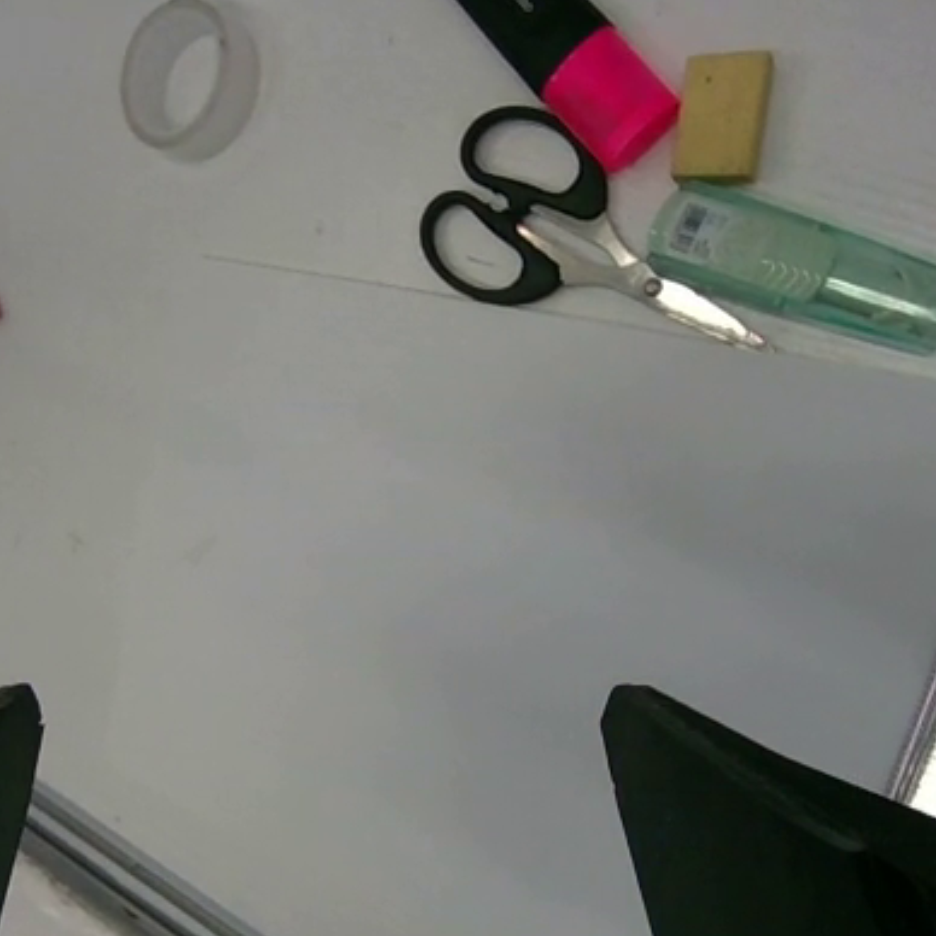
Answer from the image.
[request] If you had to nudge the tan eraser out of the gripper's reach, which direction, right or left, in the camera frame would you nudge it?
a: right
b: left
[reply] a
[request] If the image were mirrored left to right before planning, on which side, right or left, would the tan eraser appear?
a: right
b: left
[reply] b
